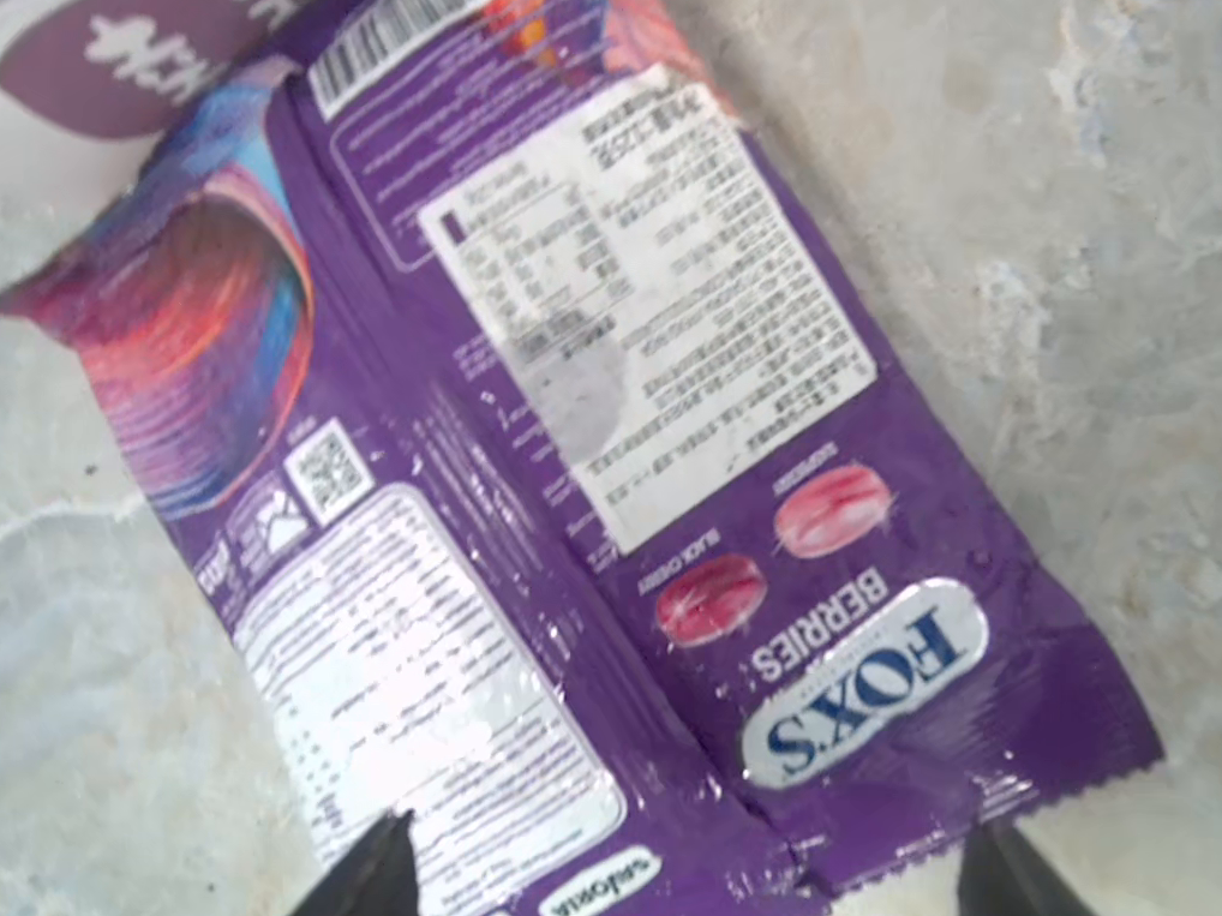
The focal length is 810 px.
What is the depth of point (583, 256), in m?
0.128
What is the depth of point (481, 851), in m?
0.135
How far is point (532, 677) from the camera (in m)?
0.130
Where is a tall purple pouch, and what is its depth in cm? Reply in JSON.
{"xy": [636, 602], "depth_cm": 13.1}
